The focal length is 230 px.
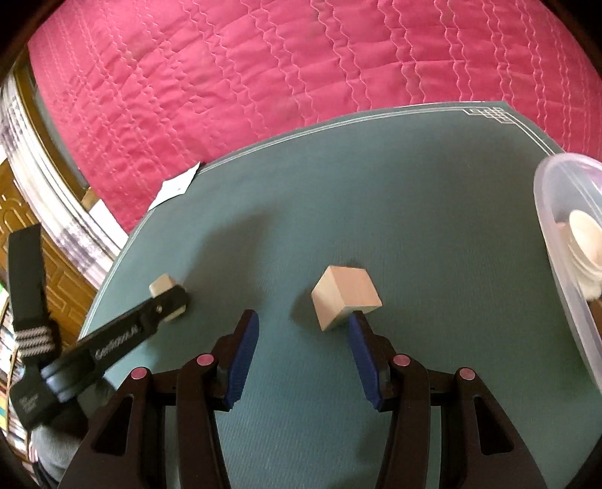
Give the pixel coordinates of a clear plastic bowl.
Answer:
(557, 233)

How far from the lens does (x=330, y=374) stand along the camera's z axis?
110mm

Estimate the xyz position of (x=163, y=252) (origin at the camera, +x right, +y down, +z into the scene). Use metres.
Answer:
(-0.195, -0.003, 0.284)

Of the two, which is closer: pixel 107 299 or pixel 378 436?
pixel 378 436

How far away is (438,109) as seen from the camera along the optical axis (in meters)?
0.26

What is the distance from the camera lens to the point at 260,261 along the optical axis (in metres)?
0.19

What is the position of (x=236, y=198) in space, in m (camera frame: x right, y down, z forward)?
(-0.084, -0.072, 0.284)

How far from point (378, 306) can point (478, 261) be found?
0.07 metres

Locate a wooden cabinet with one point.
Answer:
(49,263)

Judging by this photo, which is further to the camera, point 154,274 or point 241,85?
point 241,85

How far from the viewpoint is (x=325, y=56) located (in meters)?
0.27

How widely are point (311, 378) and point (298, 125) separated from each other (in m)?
0.40

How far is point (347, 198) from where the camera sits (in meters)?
0.20

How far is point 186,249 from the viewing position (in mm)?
257

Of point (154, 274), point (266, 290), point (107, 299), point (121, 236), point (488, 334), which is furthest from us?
point (121, 236)

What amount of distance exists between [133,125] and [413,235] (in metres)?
0.63

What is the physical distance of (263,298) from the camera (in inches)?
6.39

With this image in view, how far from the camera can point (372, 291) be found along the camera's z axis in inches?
5.05

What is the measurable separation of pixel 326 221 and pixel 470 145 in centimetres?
18.8
